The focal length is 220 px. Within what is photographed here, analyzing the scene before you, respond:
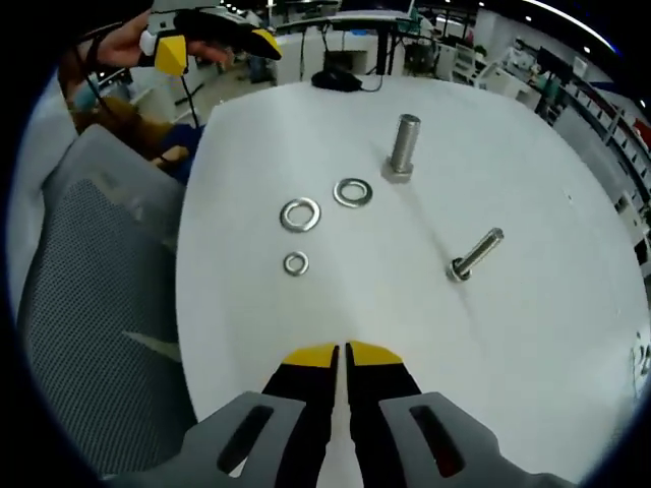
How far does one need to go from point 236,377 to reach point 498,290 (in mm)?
216

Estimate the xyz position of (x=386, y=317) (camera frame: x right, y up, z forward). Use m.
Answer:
(0.036, -0.047, 0.140)

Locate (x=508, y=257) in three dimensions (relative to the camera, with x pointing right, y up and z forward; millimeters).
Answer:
(167, -9, 156)

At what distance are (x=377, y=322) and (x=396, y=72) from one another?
2.38 metres

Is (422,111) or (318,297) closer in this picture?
(318,297)

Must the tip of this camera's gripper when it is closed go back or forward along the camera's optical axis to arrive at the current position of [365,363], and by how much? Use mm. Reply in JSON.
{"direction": "back", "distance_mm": 40}

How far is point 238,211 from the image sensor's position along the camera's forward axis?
0.19m

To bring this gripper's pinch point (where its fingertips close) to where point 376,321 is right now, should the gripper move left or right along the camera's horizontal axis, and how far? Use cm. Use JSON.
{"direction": "right", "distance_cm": 2.5}

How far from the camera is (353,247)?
0.17 m

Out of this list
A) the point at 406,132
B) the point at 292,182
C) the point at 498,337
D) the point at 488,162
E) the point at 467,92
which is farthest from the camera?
the point at 467,92

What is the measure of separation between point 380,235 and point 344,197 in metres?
0.05

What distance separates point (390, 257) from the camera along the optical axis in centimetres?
16.2

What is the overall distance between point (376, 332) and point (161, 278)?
217 millimetres

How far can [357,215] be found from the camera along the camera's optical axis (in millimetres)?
184

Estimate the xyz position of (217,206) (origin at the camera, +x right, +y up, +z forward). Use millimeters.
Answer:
(-119, 43, 197)

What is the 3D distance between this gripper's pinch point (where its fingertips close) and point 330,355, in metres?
0.03

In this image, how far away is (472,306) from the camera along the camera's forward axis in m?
0.14

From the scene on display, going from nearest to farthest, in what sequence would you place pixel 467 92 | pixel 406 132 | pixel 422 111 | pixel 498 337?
pixel 498 337, pixel 406 132, pixel 422 111, pixel 467 92

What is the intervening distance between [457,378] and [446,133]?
1.034 feet

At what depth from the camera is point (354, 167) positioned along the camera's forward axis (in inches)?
8.50

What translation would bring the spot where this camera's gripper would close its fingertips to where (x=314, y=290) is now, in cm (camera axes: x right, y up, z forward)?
(-1.7, 3.2, 2.6)

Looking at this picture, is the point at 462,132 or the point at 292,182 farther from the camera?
the point at 462,132

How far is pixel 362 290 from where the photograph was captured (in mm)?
150

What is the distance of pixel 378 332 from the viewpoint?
13.4 cm

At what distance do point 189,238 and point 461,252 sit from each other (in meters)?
0.25

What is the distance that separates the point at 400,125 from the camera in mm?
157

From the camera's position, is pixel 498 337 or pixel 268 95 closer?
pixel 498 337
